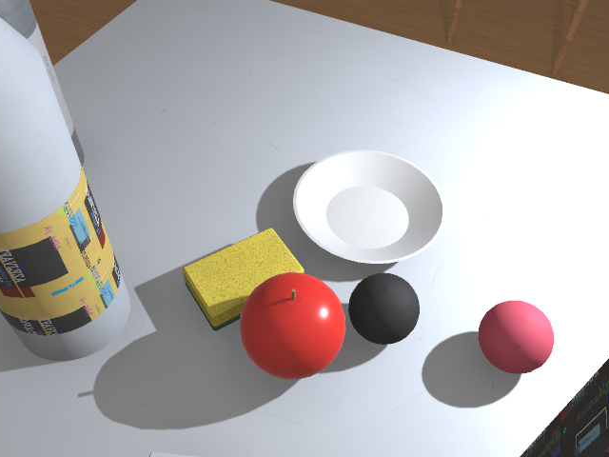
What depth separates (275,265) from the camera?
0.495 metres

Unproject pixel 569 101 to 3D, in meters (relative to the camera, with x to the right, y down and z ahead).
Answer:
(0.320, -0.153, 0.692)

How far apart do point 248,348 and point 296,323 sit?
44mm

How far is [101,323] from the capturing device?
45.0 centimetres

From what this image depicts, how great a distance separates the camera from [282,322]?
0.407 m

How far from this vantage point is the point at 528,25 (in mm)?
2165

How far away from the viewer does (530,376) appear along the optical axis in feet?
1.512

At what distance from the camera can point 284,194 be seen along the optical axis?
1.906ft

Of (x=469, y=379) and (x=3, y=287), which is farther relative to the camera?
(x=469, y=379)

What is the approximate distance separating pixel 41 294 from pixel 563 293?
42.2cm

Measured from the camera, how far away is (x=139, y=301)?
0.498 m

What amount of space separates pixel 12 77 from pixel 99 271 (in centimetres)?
16.3

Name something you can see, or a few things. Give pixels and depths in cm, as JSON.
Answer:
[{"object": "sponge", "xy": [237, 275], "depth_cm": 48.7}, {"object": "plate", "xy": [369, 207], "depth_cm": 56.8}, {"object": "ball", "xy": [516, 337], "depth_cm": 42.5}]

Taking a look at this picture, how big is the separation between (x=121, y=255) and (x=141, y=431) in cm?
16.5

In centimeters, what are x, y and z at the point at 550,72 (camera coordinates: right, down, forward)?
(84.5, -53.5, 197.3)

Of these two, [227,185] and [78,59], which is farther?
[78,59]

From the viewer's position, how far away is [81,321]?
0.432m
